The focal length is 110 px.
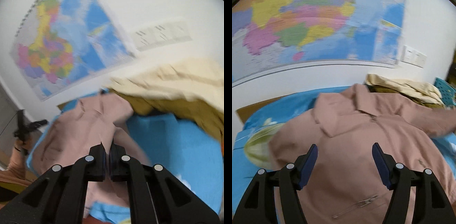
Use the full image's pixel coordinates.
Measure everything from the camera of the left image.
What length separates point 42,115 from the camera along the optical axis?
1131 mm

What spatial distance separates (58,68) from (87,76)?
0.213 m

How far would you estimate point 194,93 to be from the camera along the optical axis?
21.0 cm

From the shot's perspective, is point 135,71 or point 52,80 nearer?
point 135,71

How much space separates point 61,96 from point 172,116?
0.752m

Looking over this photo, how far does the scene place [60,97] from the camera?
774mm

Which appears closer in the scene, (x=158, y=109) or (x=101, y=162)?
(x=101, y=162)

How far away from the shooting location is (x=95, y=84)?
595 mm

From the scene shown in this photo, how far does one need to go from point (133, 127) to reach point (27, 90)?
1.119 metres

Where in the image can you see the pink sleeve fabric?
(87, 124)

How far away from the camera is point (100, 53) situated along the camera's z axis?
44.5cm

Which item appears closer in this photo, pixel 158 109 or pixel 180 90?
pixel 180 90

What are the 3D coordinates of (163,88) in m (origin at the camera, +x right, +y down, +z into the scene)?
(0.141, -0.063, 0.263)

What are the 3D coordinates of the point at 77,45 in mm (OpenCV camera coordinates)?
(-167, -330, 438)

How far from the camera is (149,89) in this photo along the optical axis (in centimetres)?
29.8

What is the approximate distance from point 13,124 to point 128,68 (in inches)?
68.50

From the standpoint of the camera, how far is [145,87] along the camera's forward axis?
1.018ft

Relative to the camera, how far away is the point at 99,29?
1.165 feet
